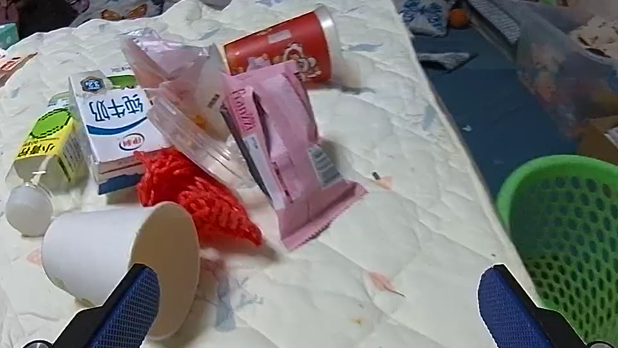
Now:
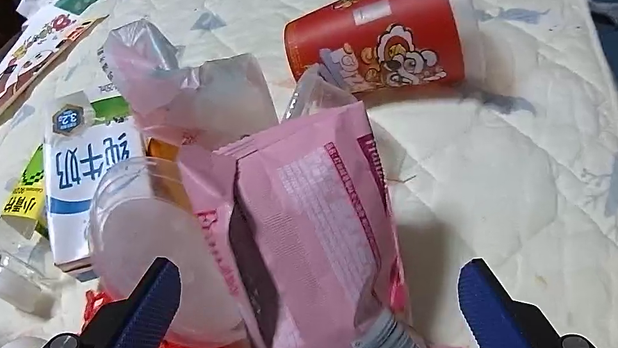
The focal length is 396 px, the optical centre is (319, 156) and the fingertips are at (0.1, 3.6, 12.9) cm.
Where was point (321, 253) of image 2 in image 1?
[288, 110]
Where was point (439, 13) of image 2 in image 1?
[318, 37]
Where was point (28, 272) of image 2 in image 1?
[47, 194]
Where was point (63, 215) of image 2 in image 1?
[102, 135]
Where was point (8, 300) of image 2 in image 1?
[18, 226]
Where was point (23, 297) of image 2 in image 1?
[42, 215]
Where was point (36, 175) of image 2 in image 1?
[50, 130]
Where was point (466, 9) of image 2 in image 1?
[333, 36]
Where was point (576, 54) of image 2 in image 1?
[400, 65]
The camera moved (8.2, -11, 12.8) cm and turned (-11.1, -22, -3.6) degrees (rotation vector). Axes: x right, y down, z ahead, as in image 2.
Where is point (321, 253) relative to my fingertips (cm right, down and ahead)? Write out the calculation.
In image 1: (288, 110)
Lens distortion: small
Corrected for the turn = (288, 110) rotated by (11.1, 22, 3.6) degrees = (453, 27)
Disparity in y = 27 − 253 = -226 px
Pixels from centre = 27 − 156 = -129 px
Depth = (focal length × move down − pixels from centre × move ahead) / disparity = (396 × (-11) − (-129) × 12.8) / (-226) = (-4356 − (-1651.2)) / (-226) = -2704.8 / (-226) = 12.0 cm
Right of the camera = (x − centre x) × depth / focal length = (321 − 319) × 12.0 / 396 = 0.1 cm
Down from the camera = (y − centre y) × depth / focal length = (253 − 156) × 12.0 / 396 = 2.9 cm
Offset = (right, down, depth) − fingertips = (0.1, 2.9, 12.0) − (0.1, 3.6, 12.9) = (0.0, -0.7, -0.9) cm
Is that point where the fingertips would close? yes
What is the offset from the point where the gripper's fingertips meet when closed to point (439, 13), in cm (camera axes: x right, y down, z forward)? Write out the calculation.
In image 1: (318, 37)
Lens distortion: large, but it has little effect on this depth
Corrected for the turn = (318, 37) rotated by (11.1, 22, 3.6) degrees = (497, -63)
Disparity in y = -63 − 13 = -76 px
Pixels from centre = -63 − 156 = -219 px
Depth = (focal length × move down − pixels from centre × move ahead) / disparity = (396 × (-11) − (-219) × 12.8) / (-76) = (-4356 − (-2803.2)) / (-76) = -1552.8 / (-76) = 20.4 cm
Right of the camera ≈ 6.8 cm
Down from the camera ≈ -8.1 cm
Offset = (right, down, depth) − fingertips = (6.8, -8.1, 20.4) − (0.1, 3.6, 12.9) = (6.7, -11.7, 7.5) cm
Is that point where the fingertips would close? no
